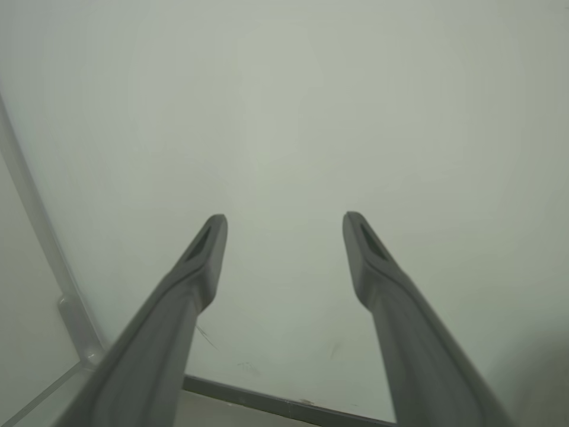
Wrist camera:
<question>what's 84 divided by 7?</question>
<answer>it's 12</answer>
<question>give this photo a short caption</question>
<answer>open gripper facing a blank pale panel</answer>
<question>Of the two, pixel (192,187) and the plain pale wall @ (306,118), which one is farther back? Use a full sentence.</question>
<answer>Given pixel (192,187) and the plain pale wall @ (306,118), the farther one from the lens is pixel (192,187).</answer>
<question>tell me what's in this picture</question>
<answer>two grey gripper fingers reach toward a plain pale surface with a few faint scuffs, with a dark strip along its bottom edge and a grey frame on the left.</answer>
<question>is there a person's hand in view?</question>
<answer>no, there isn't</answer>
